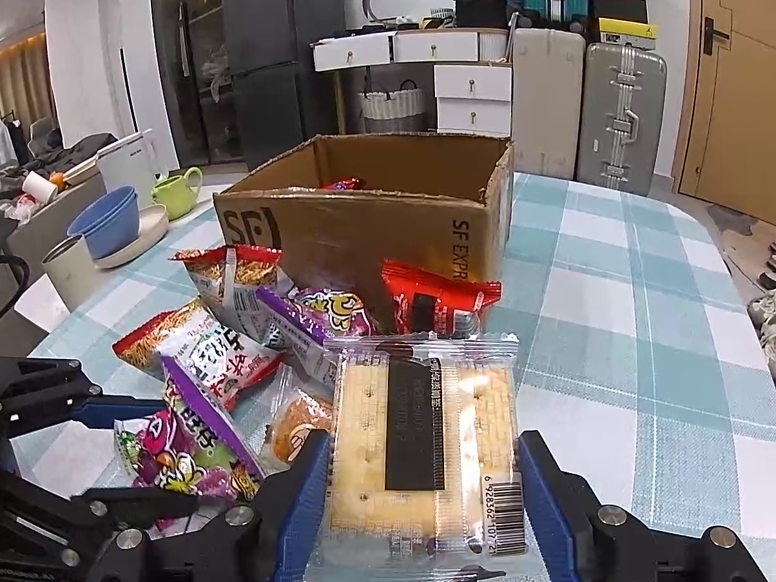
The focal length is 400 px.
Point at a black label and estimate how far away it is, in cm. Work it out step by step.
Pixel: (421, 443)
Edge pixels: (386, 424), (442, 424)
Span in the image = 442 - 386 = 56 px
True span ≈ 1.7 cm
Depth = focal length · true span / span in the image = 400 · 1.7 / 56 = 12.1 cm
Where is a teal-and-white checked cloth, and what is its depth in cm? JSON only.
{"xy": [631, 294], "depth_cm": 35.6}
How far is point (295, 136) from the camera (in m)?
2.342
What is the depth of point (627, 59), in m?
1.385
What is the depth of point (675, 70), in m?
1.874
